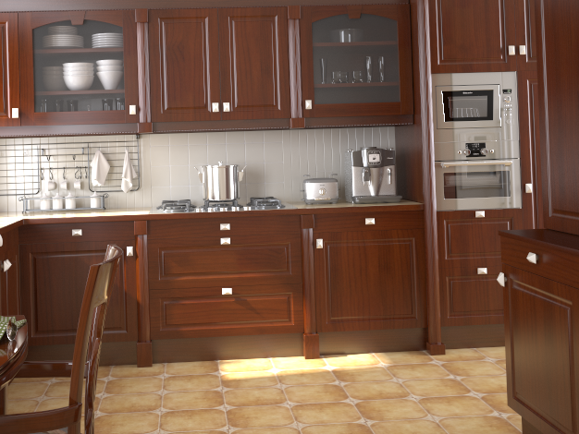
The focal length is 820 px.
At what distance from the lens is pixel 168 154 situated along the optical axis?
4.95 metres

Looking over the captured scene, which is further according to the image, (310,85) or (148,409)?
(310,85)

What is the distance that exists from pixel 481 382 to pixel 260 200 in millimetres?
1478

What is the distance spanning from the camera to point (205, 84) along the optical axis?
450 cm

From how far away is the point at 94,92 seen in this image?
14.5ft

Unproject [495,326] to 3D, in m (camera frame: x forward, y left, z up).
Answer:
(4.71, -1.14, -0.60)

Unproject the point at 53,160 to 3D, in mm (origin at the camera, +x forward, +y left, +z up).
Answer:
(4861, 1430, 341)

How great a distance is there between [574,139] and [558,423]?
37.7 inches

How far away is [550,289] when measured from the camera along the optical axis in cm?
281

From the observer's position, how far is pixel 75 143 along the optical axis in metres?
4.84

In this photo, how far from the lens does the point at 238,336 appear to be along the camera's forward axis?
4.53m

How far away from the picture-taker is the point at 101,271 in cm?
147

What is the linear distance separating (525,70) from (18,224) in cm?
288

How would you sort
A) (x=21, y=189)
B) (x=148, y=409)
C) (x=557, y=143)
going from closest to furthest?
(x=557, y=143)
(x=148, y=409)
(x=21, y=189)

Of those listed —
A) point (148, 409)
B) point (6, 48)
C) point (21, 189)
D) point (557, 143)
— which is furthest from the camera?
point (21, 189)

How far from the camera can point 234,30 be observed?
449cm

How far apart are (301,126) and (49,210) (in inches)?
62.9

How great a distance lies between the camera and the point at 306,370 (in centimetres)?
429

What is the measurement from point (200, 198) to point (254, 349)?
3.31 ft

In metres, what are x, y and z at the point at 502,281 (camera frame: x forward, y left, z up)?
(3.18, -0.80, -0.24)

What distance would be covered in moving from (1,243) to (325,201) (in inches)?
76.1

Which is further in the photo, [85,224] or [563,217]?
[85,224]

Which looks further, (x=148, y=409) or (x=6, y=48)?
(x=6, y=48)
